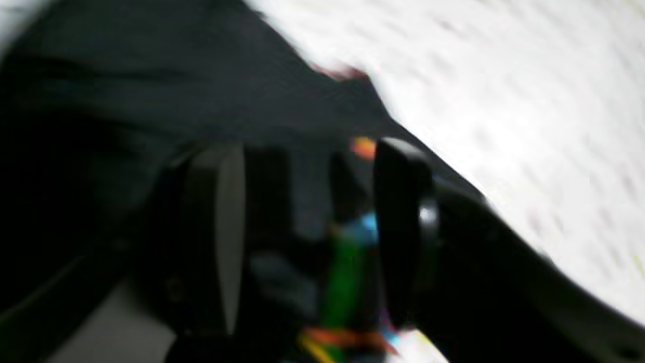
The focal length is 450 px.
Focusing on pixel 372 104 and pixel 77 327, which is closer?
pixel 77 327

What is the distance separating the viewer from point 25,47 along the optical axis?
23.2 cm

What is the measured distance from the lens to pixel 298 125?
263mm

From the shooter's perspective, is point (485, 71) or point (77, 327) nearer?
point (77, 327)

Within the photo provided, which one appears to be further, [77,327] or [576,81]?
[576,81]

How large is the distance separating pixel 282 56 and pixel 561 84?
0.212 metres

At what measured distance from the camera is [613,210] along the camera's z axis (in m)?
0.322

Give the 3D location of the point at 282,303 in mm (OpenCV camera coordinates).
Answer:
(-21, 64, 234)

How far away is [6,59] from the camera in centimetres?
22.8

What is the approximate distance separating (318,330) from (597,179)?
0.230 metres

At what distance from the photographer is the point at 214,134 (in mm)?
246

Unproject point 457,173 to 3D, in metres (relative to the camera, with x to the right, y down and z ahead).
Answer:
(0.087, -0.005, 0.294)

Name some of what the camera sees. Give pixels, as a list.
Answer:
- black cloth (148, 53)

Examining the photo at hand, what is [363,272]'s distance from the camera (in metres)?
0.249

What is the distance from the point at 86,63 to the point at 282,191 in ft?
0.417

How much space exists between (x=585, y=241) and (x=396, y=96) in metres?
0.160

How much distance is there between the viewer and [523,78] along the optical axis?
0.331 m

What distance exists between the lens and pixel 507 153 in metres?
0.309
